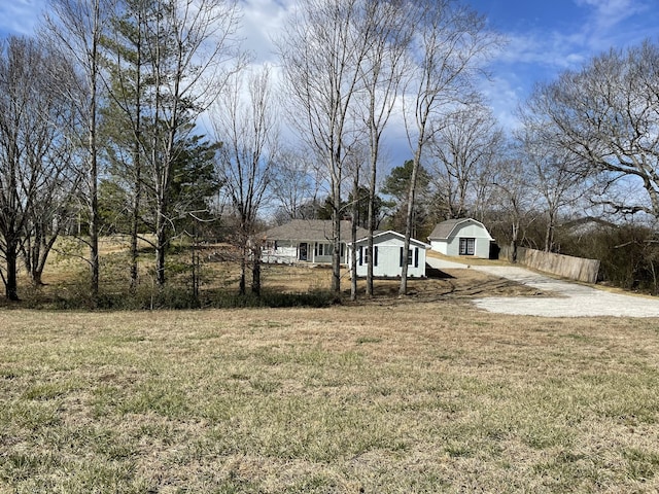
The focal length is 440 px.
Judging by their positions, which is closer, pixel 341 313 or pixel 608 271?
pixel 341 313

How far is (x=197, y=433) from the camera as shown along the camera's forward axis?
10.5ft

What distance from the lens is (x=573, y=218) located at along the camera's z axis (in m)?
29.8

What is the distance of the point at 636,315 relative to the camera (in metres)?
12.6

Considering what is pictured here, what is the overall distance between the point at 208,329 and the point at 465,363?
4491 millimetres

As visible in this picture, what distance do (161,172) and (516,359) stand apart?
11845 millimetres

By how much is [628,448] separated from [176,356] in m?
4.72

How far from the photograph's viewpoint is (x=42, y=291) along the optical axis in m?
16.2

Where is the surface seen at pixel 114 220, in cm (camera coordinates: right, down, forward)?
(-681, -83, 1386)

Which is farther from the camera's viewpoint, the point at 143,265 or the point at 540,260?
the point at 540,260

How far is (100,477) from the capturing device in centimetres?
254

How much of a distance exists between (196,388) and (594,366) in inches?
189

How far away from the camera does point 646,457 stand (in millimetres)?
2859

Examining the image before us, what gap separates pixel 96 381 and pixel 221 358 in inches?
59.8

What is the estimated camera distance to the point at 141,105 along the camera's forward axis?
15.1 meters

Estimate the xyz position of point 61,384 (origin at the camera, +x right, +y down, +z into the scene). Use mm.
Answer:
(-2537, 1300, 4133)

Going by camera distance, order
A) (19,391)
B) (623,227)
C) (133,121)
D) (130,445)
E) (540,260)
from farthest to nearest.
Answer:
1. (540,260)
2. (623,227)
3. (133,121)
4. (19,391)
5. (130,445)

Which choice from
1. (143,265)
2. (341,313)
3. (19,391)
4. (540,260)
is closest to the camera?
(19,391)

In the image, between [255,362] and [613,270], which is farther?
[613,270]

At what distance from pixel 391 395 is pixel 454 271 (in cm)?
2687

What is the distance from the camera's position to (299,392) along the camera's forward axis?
419 centimetres

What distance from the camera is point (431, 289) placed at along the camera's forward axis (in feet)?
72.9

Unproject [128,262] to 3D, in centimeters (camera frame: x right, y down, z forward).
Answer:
(-709, 56, 1540)
